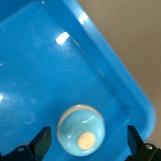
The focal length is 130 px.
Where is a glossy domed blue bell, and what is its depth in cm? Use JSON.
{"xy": [81, 130], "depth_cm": 16.0}
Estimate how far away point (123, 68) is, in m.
0.170
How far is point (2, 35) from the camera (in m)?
0.155
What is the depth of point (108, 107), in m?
0.200
